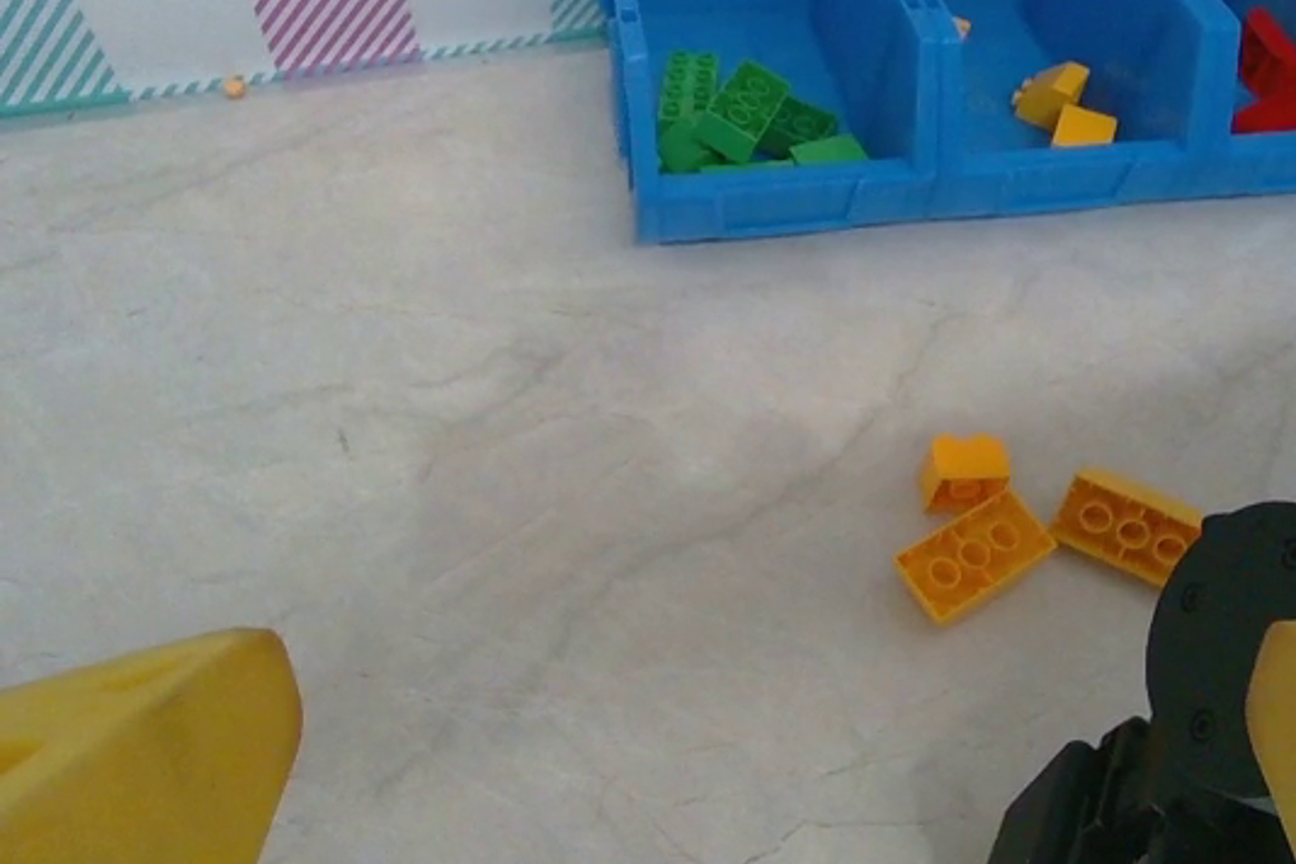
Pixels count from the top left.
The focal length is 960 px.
With one ping from a sonar on the camera, would it pick up the echo off the red block at (1275, 61) after the one off the yellow-orange studded plastic brick at (974, 556)?
(A) no
(B) yes
(B) yes
If the red block at (1275, 61) were moved to the other side of the green lego at (843, 146), which way would it travel in the picture, left or right?
(A) left
(B) right
(A) left
If the wrist turned the camera toward the green lego at (843, 146), would it be turning left or right?
(A) left
(B) right
(B) right
